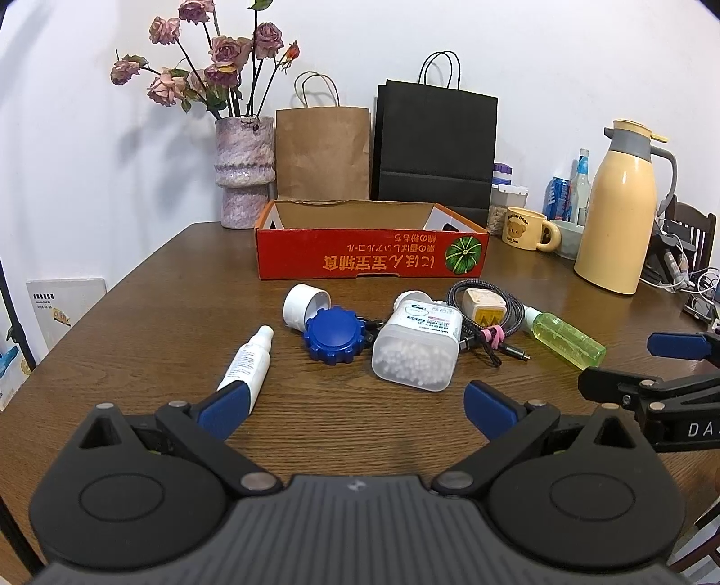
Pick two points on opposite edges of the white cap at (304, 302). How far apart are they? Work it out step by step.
Physical size ~ 4.7 cm
Opposite edges: (284, 322), (320, 288)
Apparent size = sqrt((320 - 284)**2 + (322 - 288)**2) = 50 px
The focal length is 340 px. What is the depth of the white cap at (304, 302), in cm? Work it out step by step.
Distance = focal length * physical size / apparent size = 340 * 4.7 / 50 = 32.0 cm
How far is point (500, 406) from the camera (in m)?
0.11
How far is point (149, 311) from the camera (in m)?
0.35
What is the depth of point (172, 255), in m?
0.53
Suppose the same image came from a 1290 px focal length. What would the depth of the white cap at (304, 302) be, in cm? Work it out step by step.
Distance = focal length * physical size / apparent size = 1290 * 4.7 / 50 = 121.3 cm
